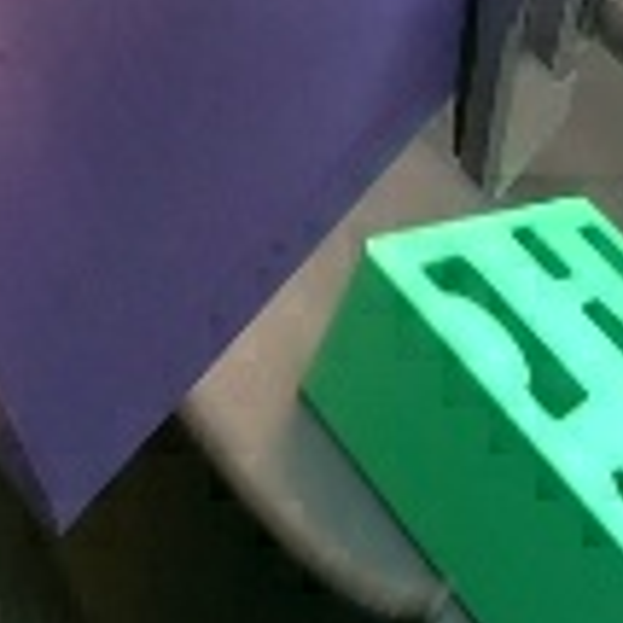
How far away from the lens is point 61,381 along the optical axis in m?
0.095

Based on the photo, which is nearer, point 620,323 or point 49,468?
point 49,468

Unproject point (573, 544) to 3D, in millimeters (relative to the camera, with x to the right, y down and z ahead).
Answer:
(78, 51, 275)

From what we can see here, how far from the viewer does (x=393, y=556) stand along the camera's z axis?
0.974 ft

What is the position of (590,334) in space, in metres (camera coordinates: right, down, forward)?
(0.111, 0.006, 0.362)

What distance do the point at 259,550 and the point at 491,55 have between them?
0.312ft

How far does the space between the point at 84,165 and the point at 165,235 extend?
0.011 m

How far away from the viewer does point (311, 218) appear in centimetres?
11.4

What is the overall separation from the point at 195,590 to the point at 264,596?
0.018m

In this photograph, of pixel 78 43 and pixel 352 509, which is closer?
pixel 78 43

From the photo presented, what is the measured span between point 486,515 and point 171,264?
0.209 meters

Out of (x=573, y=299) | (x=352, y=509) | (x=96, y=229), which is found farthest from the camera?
(x=573, y=299)

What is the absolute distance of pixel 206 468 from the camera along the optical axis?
18.9cm

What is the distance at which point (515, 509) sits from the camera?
285 millimetres

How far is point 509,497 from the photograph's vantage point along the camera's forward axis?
0.937 feet

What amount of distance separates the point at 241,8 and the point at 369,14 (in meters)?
0.017

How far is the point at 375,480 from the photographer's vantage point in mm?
313

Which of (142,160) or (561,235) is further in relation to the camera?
(561,235)

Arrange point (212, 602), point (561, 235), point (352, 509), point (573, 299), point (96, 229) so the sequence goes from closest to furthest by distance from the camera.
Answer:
point (96, 229)
point (212, 602)
point (352, 509)
point (573, 299)
point (561, 235)

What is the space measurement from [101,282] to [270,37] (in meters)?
0.028

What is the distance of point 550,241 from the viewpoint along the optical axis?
1.342 feet

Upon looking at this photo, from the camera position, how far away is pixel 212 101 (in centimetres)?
9.9

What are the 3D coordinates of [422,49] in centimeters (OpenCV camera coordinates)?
(1.4, -2.6, 11.7)
